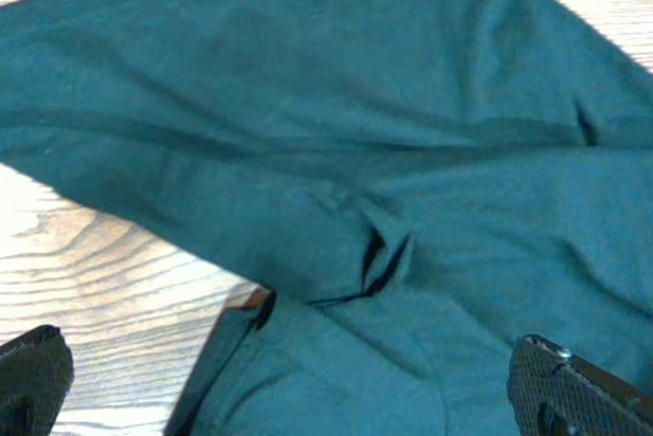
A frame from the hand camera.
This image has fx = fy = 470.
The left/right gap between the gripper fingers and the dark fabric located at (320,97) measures 2 cm right.
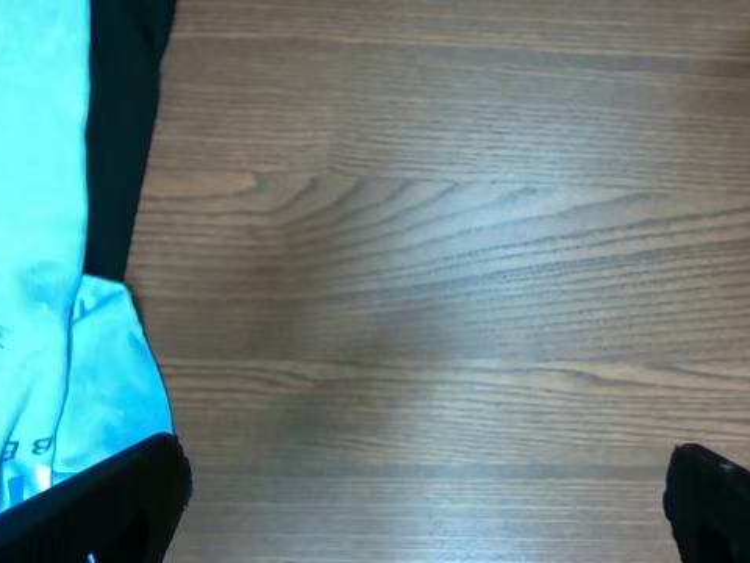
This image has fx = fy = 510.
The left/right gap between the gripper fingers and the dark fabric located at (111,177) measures 20 cm left.
